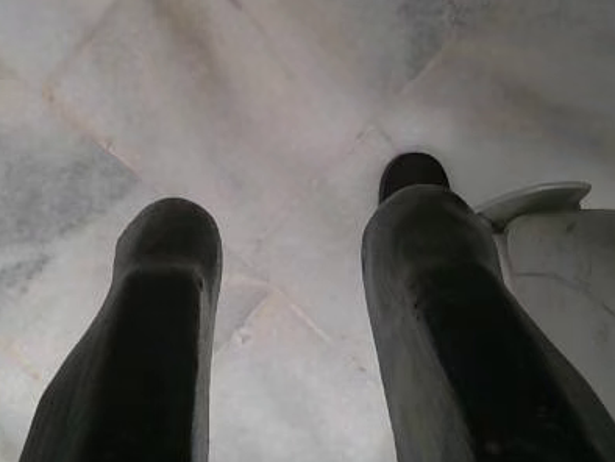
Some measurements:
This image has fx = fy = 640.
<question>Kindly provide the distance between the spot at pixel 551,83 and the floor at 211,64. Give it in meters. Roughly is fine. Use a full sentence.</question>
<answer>Measured point to point, the spot at pixel 551,83 and the floor at 211,64 are 0.31m apart.</answer>
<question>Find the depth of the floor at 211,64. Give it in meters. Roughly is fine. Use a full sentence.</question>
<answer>The floor at 211,64 has a depth from the camera of 0.60m.</answer>
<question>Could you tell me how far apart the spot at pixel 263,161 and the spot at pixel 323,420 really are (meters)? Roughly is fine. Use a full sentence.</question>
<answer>From the spot at pixel 263,161 to the spot at pixel 323,420 it is 0.27m.</answer>
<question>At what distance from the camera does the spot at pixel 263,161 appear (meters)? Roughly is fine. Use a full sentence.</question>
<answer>The range from the camera to the spot at pixel 263,161 is 0.61m.</answer>
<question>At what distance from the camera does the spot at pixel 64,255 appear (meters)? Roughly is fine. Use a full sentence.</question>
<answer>The spot at pixel 64,255 lies at roughly 0.63m from the camera.</answer>
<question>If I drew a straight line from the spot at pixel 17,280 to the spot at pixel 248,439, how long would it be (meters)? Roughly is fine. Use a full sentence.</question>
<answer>Measured in 3D, the distance from the spot at pixel 17,280 to the spot at pixel 248,439 is 0.29m.</answer>
